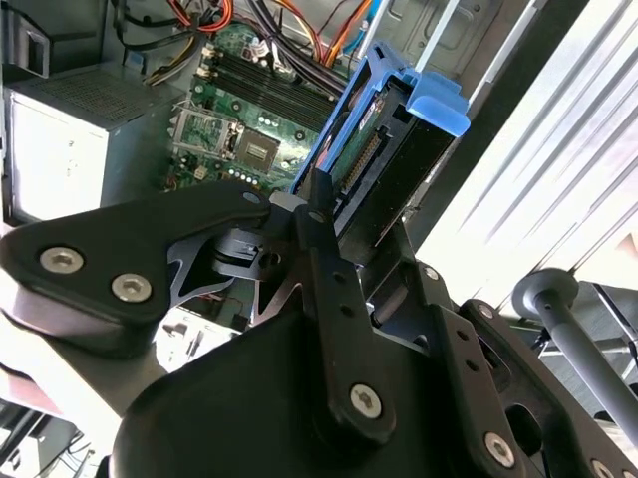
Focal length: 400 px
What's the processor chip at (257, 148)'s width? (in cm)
approximately 4.3 cm
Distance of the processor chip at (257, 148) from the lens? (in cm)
approximately 44.4 cm
